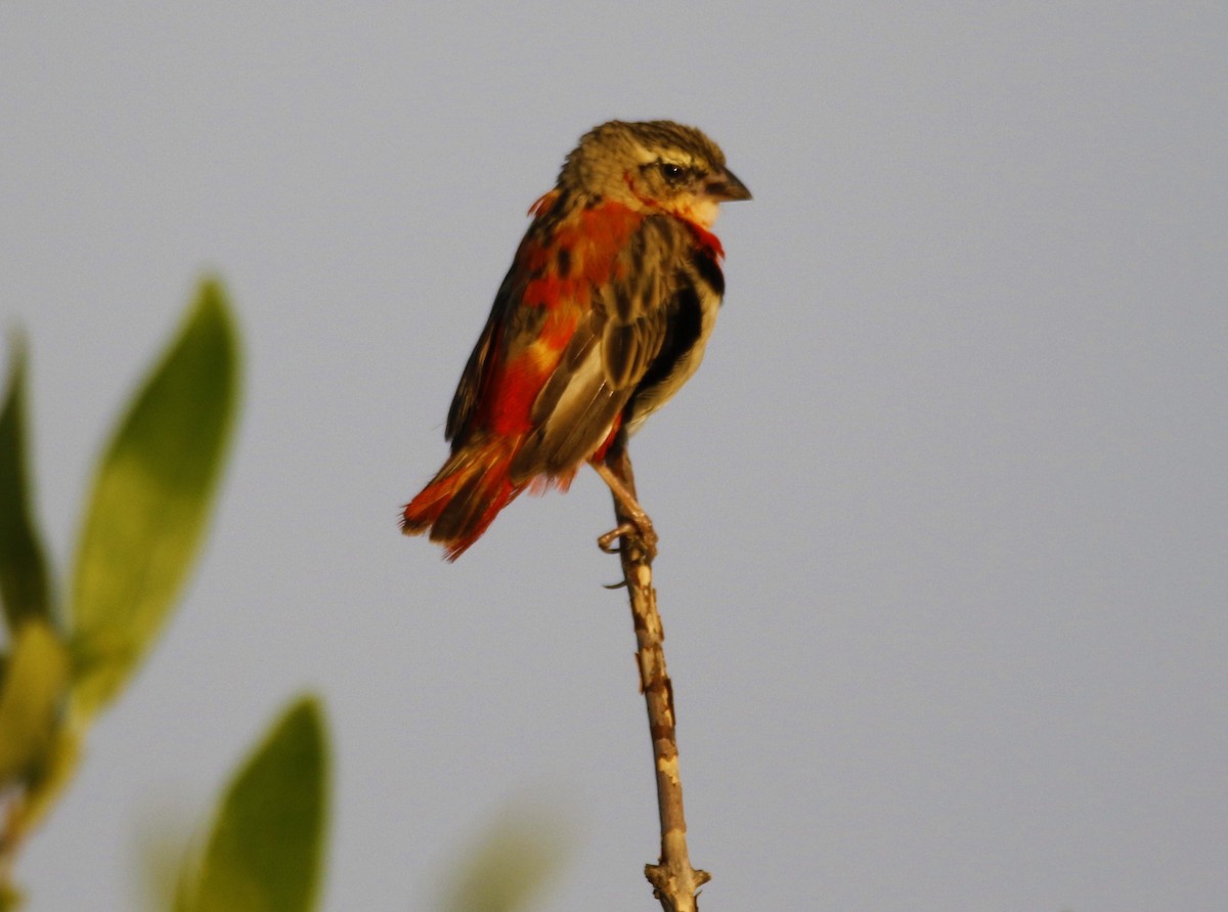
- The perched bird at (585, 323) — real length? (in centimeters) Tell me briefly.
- Roughly 12.0cm at its longest.
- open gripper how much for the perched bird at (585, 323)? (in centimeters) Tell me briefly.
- That'd be about 5.0cm.
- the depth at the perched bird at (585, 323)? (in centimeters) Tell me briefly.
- The perched bird at (585, 323) sits about 55.3cm away.
